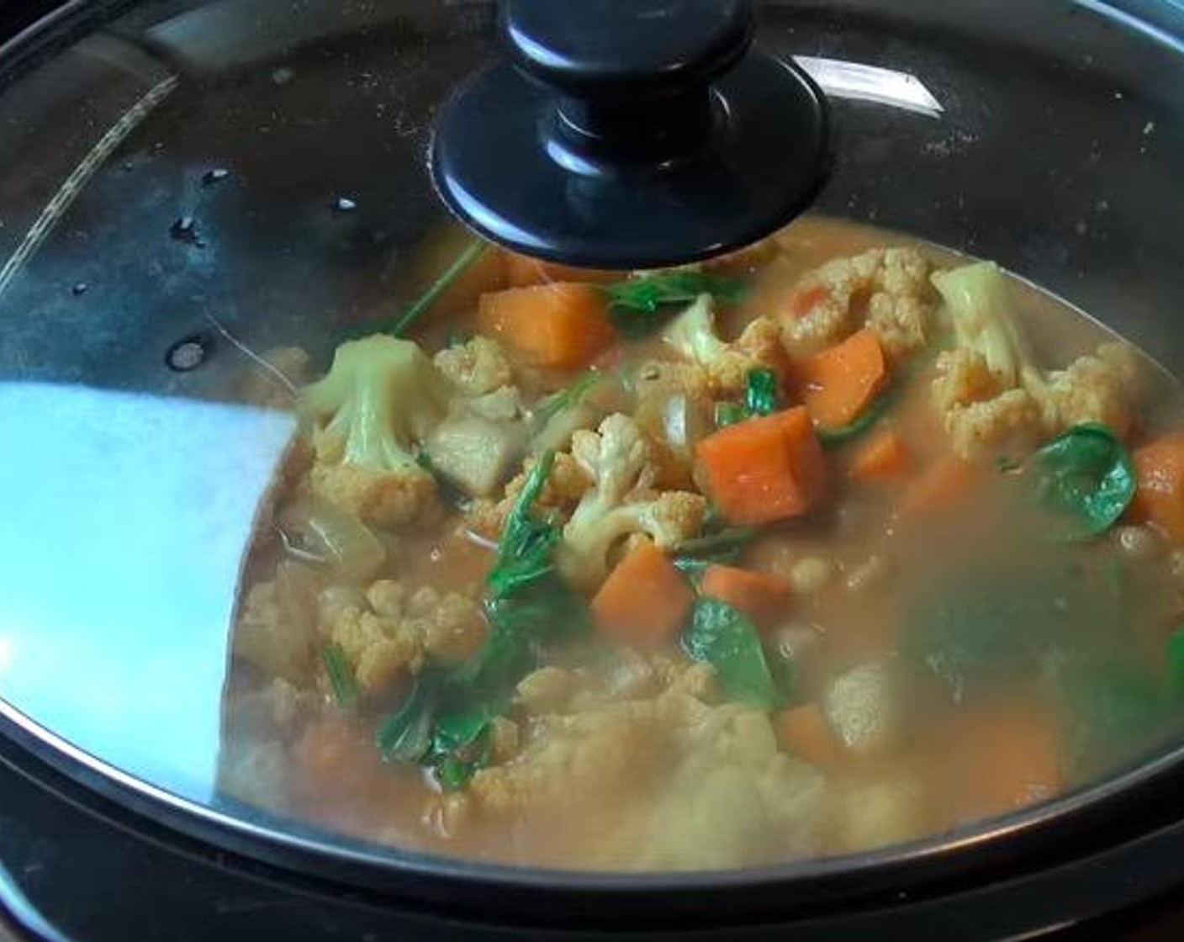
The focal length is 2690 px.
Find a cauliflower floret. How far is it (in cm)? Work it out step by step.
Position in the image: (578, 762)
Edges: (472, 796), (663, 731)
Apparent size = √((663 − 472)² + (796 − 731)²) = 202 px
Actual size ≈ 4.4 cm
Depth = focal length × actual size / apparent size = 2690 × 4.4 / 202 = 58.6 cm
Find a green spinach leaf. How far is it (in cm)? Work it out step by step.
Position in the image: (662, 295)
Edges: (609, 310), (743, 280)
Apparent size = √((743 − 609)² + (310 − 280)²) = 137 px
Actual size ≈ 3.5 cm
Depth = focal length × actual size / apparent size = 2690 × 3.5 / 137 = 68.7 cm
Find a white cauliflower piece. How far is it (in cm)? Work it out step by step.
Position in the image: (1013, 376)
Edges: (933, 281), (1125, 432)
Apparent size = √((1125 − 933)² + (432 − 281)²) = 244 px
Actual size ≈ 6.0 cm
Depth = focal length × actual size / apparent size = 2690 × 6.0 / 244 = 66.1 cm
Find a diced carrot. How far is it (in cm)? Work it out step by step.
Position in the image: (550, 324)
Edges: (478, 313), (612, 333)
Apparent size = √((612 − 478)² + (333 − 313)²) = 135 px
Actual size ≈ 3.4 cm
Depth = focal length × actual size / apparent size = 2690 × 3.4 / 135 = 67.7 cm
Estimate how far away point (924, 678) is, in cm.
59.8
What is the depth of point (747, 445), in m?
0.638
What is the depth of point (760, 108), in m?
0.627
